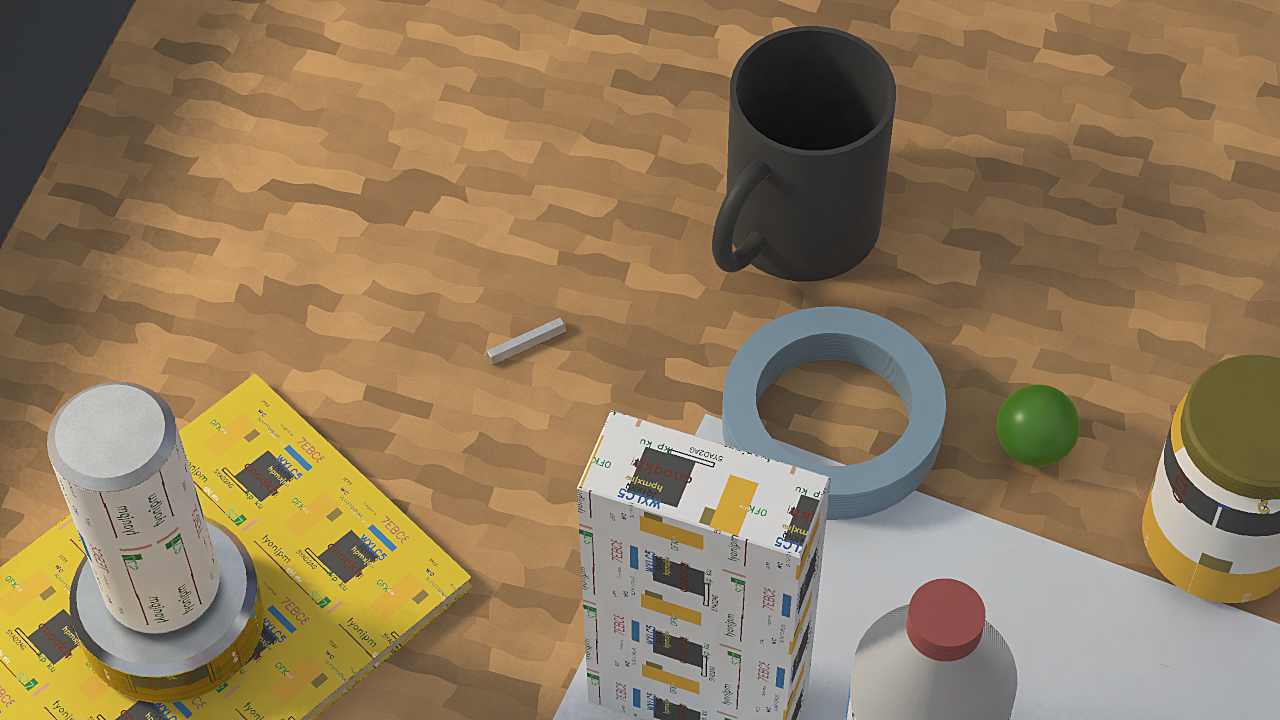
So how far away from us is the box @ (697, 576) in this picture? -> 3.5 ft
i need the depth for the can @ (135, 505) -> 3.5 ft
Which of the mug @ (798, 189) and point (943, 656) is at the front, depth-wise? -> point (943, 656)
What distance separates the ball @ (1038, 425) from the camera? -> 4.0 ft
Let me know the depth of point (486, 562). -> 4.1 ft
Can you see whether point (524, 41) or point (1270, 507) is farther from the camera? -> point (524, 41)
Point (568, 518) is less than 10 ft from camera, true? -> yep
